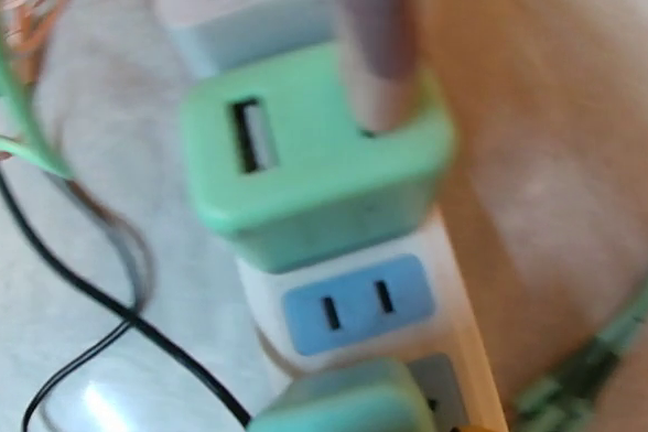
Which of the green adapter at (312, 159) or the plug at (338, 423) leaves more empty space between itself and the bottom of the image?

the green adapter

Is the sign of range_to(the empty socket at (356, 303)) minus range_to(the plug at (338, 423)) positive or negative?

positive

